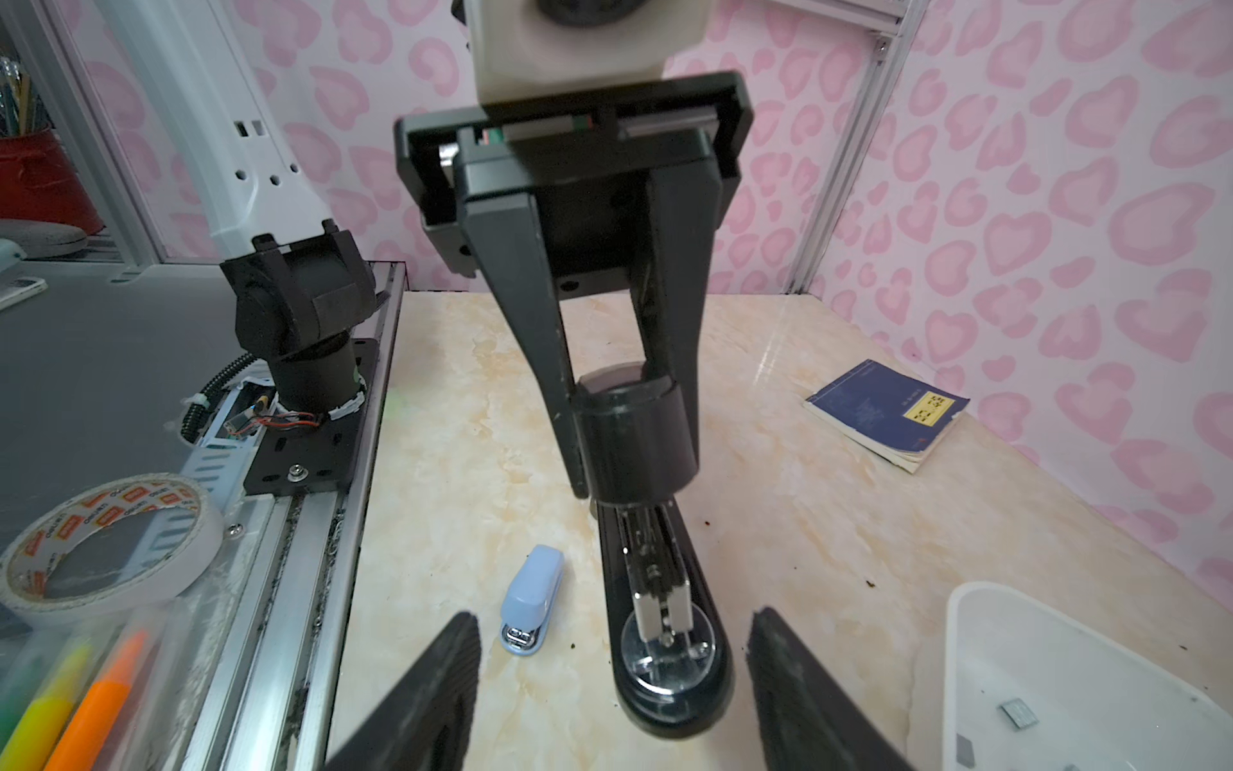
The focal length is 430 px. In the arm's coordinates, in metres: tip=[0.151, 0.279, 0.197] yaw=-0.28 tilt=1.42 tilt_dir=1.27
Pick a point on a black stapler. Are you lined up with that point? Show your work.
Black stapler: at (657, 601)
Going straight down, the gripper lands: below the picture
Gap right in the picture ≈ 0.015 m
Gap up in the picture ≈ 0.014 m
Picture right, in the arm's axes = (cos(yaw), sin(yaw)) = (cos(-0.28), sin(-0.28)) = (0.961, -0.276)
Picture up, in the arm's axes = (-sin(yaw), cos(yaw)) = (0.276, 0.961)
Move = gap right * picture right + gap up * picture up = 0.015 * (0.961, -0.276) + 0.014 * (0.276, 0.961) = (0.018, 0.009) m
Goal = tip + move = (0.151, 0.279) + (0.018, 0.009) = (0.169, 0.288) m
Distance to move = sqrt(0.018^2 + 0.009^2) = 0.02012 m
Lined up (within 0.02 m)? 0.02012 >= 0.02, so no
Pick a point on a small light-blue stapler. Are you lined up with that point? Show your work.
Small light-blue stapler: at (532, 595)
Going straight down, the gripper lands: below the picture
Gap right in the picture ≈ -0.025 m
Gap up in the picture ≈ 0.096 m
Picture right, in the arm's axes = (cos(yaw), sin(yaw)) = (cos(-0.28), sin(-0.28)) = (0.961, -0.276)
Picture up, in the arm's axes = (-sin(yaw), cos(yaw)) = (0.276, 0.961)
Move = gap right * picture right + gap up * picture up = -0.025 * (0.961, -0.276) + 0.096 * (0.276, 0.961) = (0.002, 0.099) m
Goal = tip + move = (0.151, 0.279) + (0.002, 0.099) = (0.153, 0.378) m
Distance to move = sqrt(0.002^2 + 0.099^2) = 0.099 m
Lined up (within 0.02 m)? 0.099 >= 0.02, so no
